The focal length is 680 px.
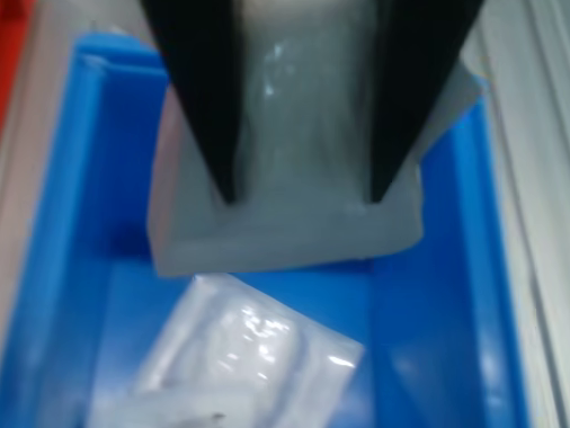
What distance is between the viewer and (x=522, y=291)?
0.368m

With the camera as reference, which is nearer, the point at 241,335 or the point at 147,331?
the point at 241,335

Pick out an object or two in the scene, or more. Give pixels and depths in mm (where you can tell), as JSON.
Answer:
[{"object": "white bandage packet", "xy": [284, 224]}, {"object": "blue box", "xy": [442, 321], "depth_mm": 249}]

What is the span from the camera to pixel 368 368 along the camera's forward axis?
330 mm

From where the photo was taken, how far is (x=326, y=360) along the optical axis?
12.55 inches

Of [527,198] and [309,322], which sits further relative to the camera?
[527,198]

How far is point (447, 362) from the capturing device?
9.49 inches

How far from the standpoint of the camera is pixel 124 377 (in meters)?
0.309

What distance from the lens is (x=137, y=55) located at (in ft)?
0.808

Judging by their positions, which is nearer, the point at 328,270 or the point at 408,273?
the point at 408,273

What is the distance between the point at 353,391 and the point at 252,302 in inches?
2.61

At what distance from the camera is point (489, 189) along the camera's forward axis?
0.241 metres

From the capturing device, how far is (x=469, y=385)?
8.69 inches

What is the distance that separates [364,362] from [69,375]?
14.6 centimetres

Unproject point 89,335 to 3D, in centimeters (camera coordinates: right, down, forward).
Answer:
(-7.8, 4.8, 27.6)

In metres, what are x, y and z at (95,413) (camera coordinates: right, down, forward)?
(-0.074, 0.078, 0.270)

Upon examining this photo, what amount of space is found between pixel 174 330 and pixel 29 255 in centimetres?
12.0

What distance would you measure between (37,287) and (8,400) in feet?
0.106
